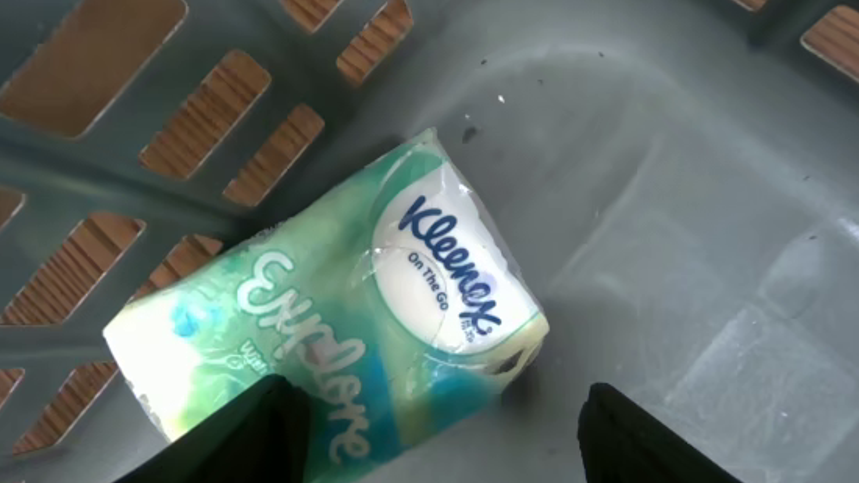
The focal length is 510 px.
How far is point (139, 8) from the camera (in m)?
0.139
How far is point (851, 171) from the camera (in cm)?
11.2
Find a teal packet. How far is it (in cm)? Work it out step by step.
Location: (369, 302)
Edges: (167, 437), (500, 242)
Size in the image = √((500 - 167)² + (437 - 242)²) = 386 px
True size ≈ 7.6 cm
Distance = focal length · true size / size in the image = 510 · 7.6 / 386 = 10.0 cm
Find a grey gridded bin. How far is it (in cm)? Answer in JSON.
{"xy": [703, 188], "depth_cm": 12.1}
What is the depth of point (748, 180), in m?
0.119
